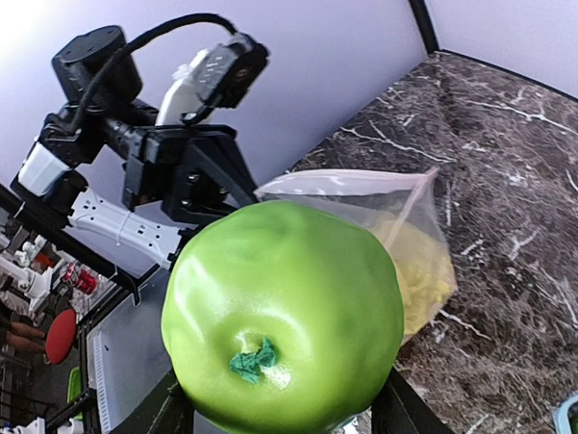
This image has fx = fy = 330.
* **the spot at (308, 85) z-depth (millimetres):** 692
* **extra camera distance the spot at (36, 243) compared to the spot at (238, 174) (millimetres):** 707
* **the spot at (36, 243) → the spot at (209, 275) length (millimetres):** 1236
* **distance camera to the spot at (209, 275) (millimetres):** 75
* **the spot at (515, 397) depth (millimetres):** 289
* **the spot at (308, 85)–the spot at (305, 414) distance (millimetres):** 711
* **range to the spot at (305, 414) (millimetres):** 67
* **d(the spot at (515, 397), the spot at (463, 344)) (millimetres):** 101
